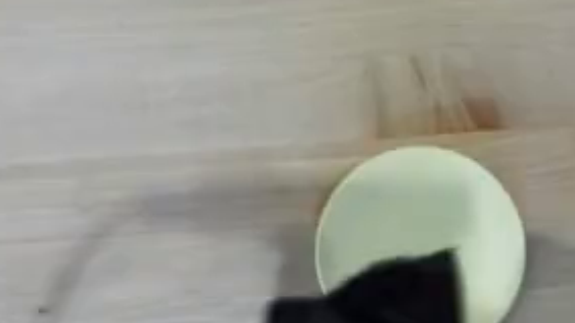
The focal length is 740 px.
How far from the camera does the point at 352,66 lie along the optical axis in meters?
0.412

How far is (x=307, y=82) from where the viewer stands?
41.2cm

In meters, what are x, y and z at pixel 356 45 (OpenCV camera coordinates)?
(0.039, -0.064, 0.414)

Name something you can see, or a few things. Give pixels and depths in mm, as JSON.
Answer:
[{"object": "cream plate", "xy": [419, 228], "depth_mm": 399}]

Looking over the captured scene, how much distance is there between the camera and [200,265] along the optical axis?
401mm

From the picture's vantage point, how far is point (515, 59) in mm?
412

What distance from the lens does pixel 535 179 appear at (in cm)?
40.4

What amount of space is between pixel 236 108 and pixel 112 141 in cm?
6.5

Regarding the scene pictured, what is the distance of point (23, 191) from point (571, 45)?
0.307 metres

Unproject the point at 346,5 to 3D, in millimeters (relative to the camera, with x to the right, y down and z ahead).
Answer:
(34, -86, 416)

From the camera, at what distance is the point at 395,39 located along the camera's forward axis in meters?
0.414

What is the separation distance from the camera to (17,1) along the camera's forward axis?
0.418 metres

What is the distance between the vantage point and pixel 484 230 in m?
0.397

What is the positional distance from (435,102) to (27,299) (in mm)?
236

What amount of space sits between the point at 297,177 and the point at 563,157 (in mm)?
151
